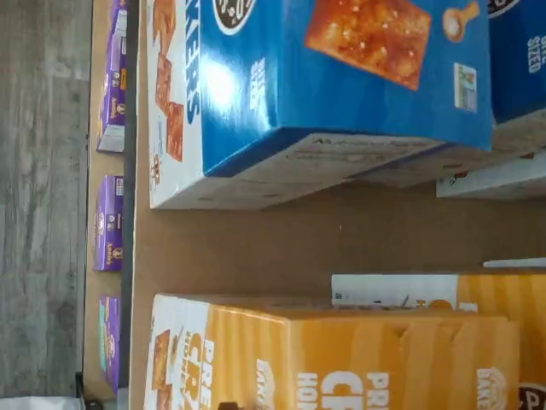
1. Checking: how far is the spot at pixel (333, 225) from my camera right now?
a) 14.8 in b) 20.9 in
a
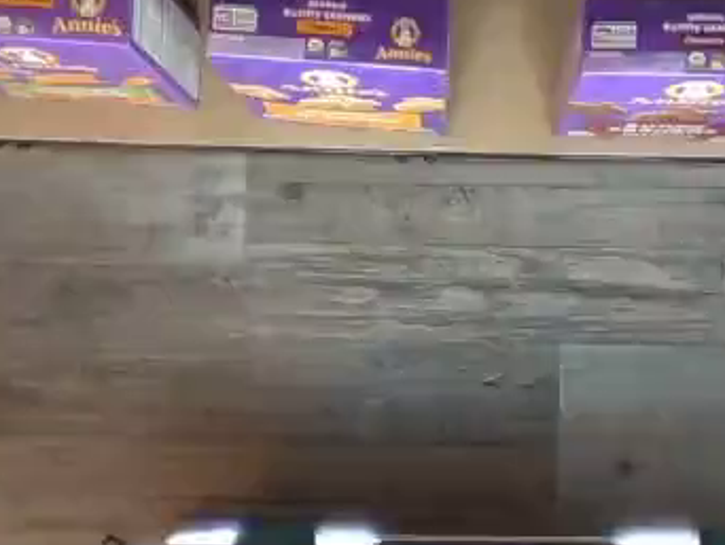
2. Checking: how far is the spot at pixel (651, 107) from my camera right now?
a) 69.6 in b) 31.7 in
b
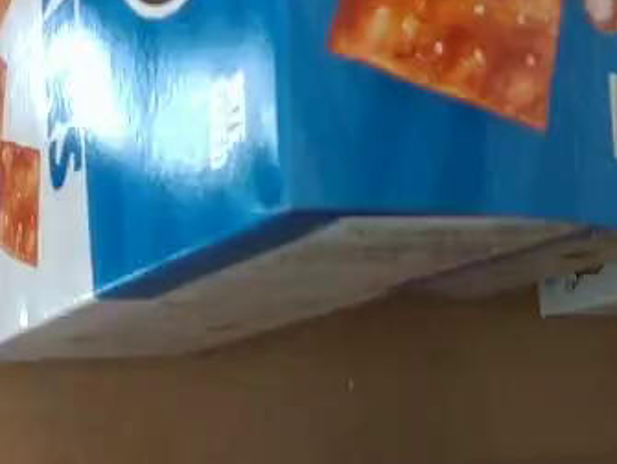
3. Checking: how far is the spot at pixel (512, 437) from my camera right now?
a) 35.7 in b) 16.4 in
b
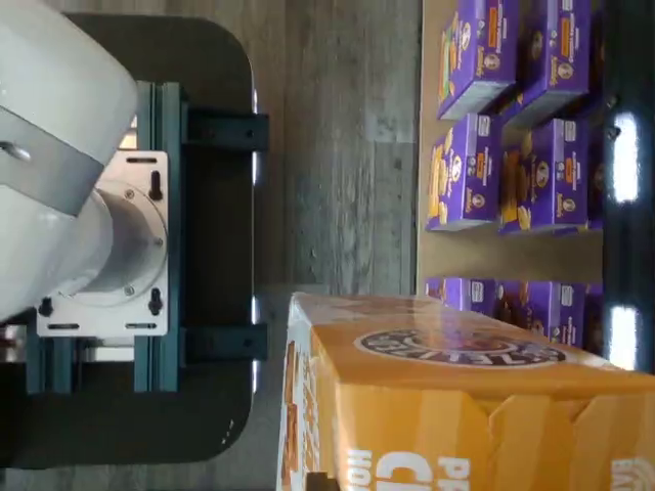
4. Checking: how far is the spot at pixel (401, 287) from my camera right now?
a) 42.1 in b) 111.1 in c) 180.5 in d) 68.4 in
a
